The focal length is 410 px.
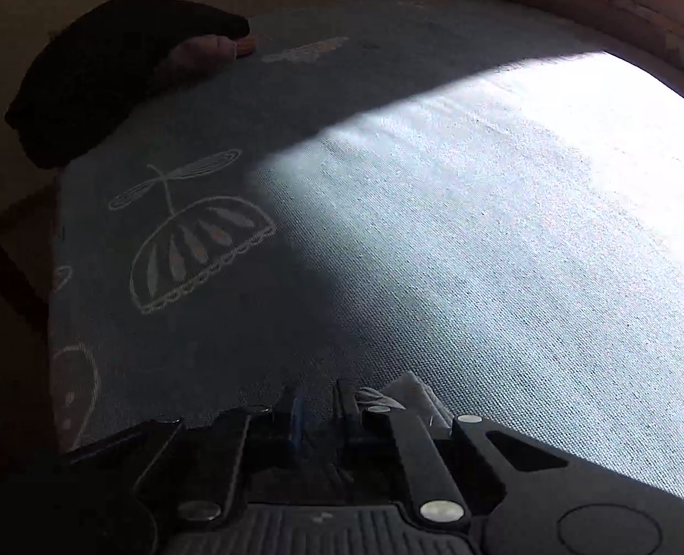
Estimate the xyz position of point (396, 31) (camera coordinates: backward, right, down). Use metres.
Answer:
(-0.555, 0.088, -0.383)

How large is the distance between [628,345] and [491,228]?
0.356ft

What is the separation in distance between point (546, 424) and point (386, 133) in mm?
253

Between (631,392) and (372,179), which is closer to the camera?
(631,392)

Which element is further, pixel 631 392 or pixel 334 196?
pixel 334 196

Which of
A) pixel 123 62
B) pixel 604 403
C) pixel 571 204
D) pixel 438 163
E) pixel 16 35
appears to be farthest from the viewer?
pixel 16 35

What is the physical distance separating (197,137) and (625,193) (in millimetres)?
376

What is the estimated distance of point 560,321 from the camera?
7.61 inches

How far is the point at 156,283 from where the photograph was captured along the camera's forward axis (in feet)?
0.782

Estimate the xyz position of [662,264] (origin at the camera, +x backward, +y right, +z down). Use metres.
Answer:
(-0.213, 0.213, -0.012)

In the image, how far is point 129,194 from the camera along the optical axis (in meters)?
0.314

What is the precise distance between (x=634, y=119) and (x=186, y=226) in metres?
0.465

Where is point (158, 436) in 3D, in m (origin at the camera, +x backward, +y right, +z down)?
(-0.075, -0.038, 0.033)

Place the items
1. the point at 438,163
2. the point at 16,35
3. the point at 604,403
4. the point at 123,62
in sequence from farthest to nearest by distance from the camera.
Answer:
the point at 16,35 > the point at 123,62 > the point at 438,163 > the point at 604,403

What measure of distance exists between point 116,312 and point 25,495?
0.653ft

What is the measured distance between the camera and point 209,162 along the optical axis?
32.6cm

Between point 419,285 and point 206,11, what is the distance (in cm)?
48.3

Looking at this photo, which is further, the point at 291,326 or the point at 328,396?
the point at 291,326

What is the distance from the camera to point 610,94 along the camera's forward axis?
0.390m

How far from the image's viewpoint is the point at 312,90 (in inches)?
15.85

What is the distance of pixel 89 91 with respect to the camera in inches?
15.10

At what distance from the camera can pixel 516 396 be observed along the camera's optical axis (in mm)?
170

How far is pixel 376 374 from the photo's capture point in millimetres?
185
